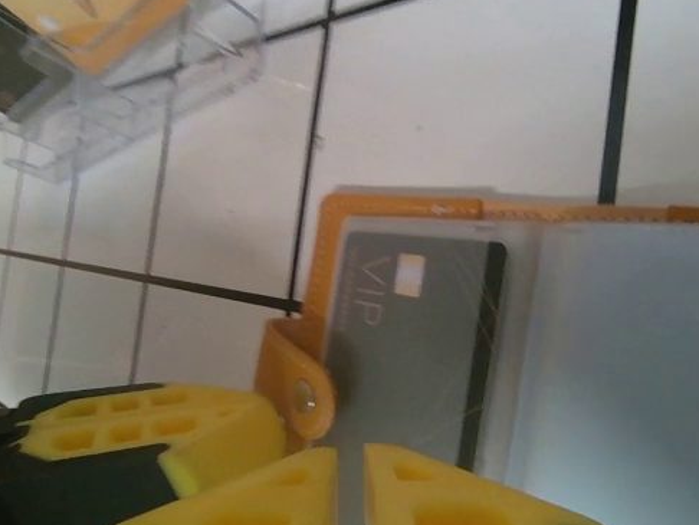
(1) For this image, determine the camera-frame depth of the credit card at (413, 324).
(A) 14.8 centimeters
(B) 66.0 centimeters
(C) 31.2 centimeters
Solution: A
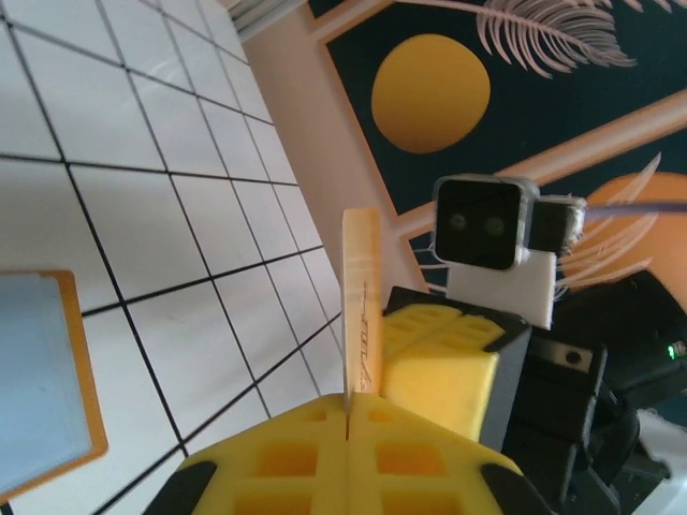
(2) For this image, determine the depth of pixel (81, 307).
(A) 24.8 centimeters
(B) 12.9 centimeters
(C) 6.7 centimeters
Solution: A
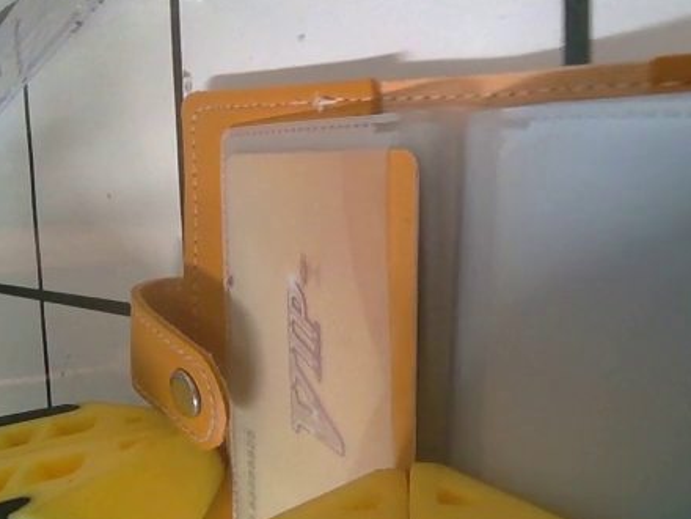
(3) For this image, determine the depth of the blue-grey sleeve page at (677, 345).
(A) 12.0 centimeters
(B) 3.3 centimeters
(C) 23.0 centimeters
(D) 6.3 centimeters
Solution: D
